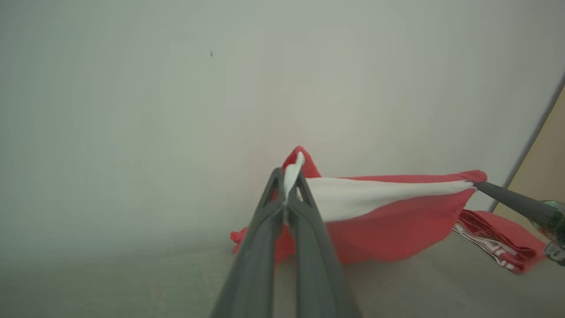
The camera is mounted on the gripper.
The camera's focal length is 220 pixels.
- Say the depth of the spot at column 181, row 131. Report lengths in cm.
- approximately 35.7 cm
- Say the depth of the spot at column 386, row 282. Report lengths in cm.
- approximately 28.7 cm
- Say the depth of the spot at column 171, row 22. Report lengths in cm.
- approximately 29.5 cm
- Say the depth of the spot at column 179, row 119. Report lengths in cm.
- approximately 34.9 cm
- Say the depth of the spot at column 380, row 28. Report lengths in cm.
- approximately 41.5 cm
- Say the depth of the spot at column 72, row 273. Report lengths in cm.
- approximately 22.6 cm
